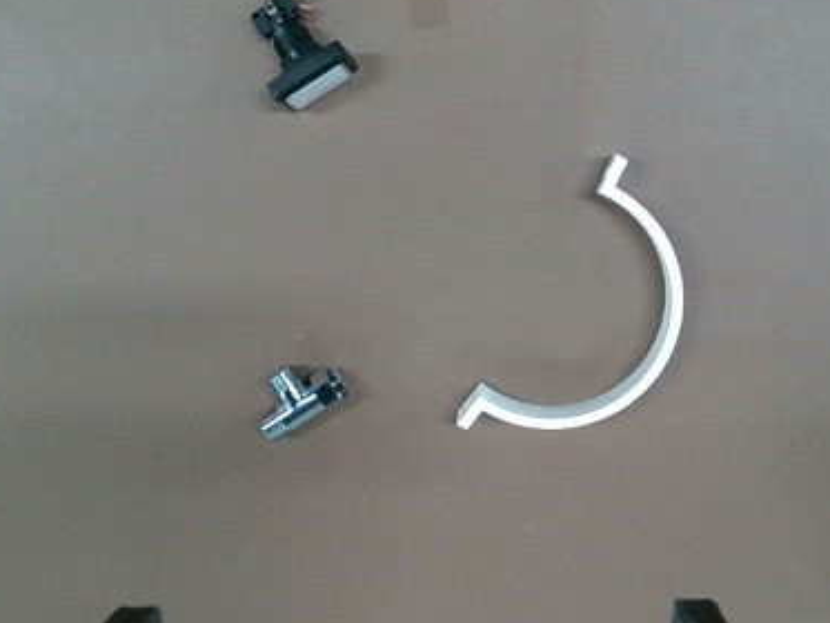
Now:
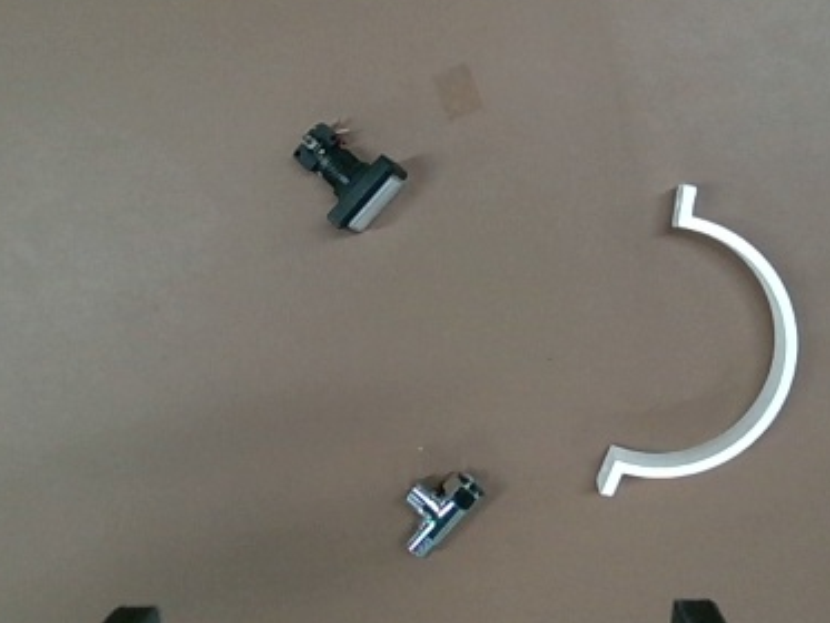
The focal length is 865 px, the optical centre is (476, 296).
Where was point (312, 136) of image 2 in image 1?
[274, 3]
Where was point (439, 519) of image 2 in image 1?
[297, 407]
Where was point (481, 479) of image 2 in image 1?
[349, 381]
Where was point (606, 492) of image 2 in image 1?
[462, 425]
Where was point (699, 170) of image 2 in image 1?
[636, 146]
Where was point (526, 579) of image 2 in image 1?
[365, 486]
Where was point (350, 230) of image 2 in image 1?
[286, 106]
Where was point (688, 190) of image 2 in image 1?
[620, 161]
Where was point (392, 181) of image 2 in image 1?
[340, 69]
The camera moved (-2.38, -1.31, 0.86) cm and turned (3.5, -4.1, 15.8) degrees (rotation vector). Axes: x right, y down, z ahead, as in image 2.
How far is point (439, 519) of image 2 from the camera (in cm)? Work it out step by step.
Match in image 1: (297, 407)
Lens distortion: small
Without the rotation = (297, 407) rotated by (-3.5, 4.1, -15.8) degrees = (402, 495)
Parallax in x = 402 - 439 = -37 px
Pixels from centre = 402 - 476 = -74 px
Depth = (focal length × move right - pixels from centre × move ahead) / parallax = (865 × (-2.38) - (-74) × 0.86) / (-37) = (-2058.7 - (-63.64)) / (-37) = -1995.06 / (-37) = 53.9 cm
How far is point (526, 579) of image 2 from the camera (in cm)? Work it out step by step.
Match in image 1: (365, 486)
Lens distortion: small
Without the rotation = (365, 486) rotated by (-3.5, 4.1, -15.8) degrees = (489, 556)
Parallax in x = 489 - 526 = -37 px
Pixels from centre = 489 - 476 = 13 px
Depth = (focal length × move right - pixels from centre × move ahead) / parallax = (865 × (-2.38) - 13 × 0.86) / (-37) = (-2058.7 - 11.18) / (-37) = -2069.88 / (-37) = 55.9 cm
